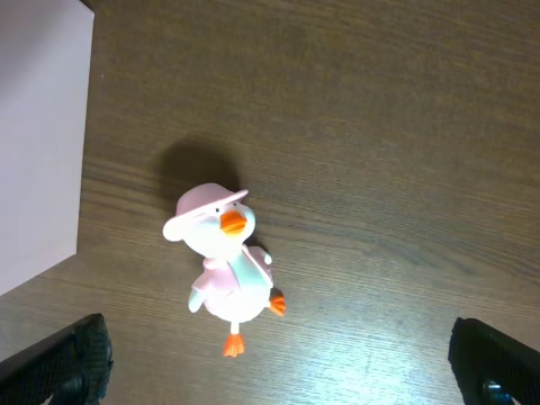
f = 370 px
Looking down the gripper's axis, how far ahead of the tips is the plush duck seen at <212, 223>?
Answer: approximately 14.8 cm
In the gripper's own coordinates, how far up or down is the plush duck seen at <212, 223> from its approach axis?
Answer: 4.6 cm down
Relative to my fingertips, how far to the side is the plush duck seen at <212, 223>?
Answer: 5.0 cm left
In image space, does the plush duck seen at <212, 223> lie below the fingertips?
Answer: no
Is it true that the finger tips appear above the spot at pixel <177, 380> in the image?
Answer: yes
